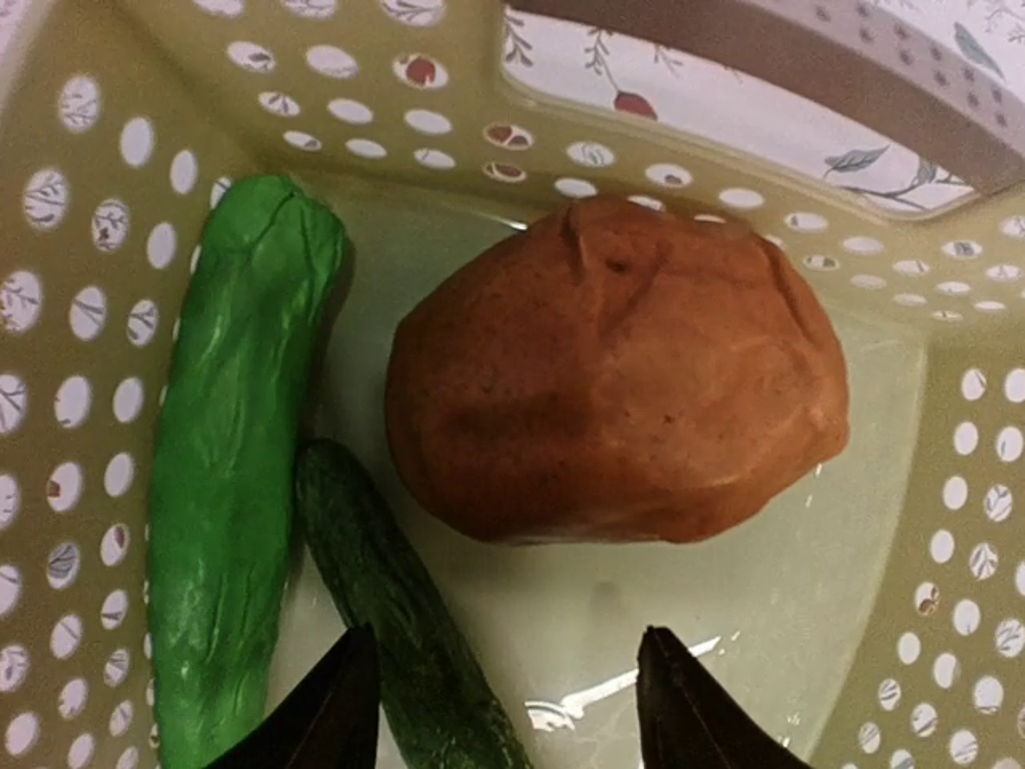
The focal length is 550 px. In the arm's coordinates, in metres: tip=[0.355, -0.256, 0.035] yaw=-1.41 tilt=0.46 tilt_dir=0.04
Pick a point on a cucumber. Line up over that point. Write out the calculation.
Cucumber: at (221, 500)
Where the gripper would land: (502, 594)
Error right in the image ≈ -0.055 m
Error up in the image ≈ 0.028 m
Image right, in the arm's axes = (cos(yaw), sin(yaw)) = (cos(-1.41), sin(-1.41)) = (0.160, -0.987)
Image up, in the arm's axes = (-sin(yaw), cos(yaw)) = (0.987, 0.160)
Move = error right * image right + error up * image up = -0.055 * (0.160, -0.987) + 0.028 * (0.987, 0.160) = (0.019, 0.059) m
New position = tip + move = (0.355, -0.256) + (0.019, 0.059) = (0.374, -0.197) m
Distance to move = sqrt(0.019^2 + 0.059^2) = 0.062 m
Lined up already (within 0.02 m)? 0.062 >= 0.02, so no
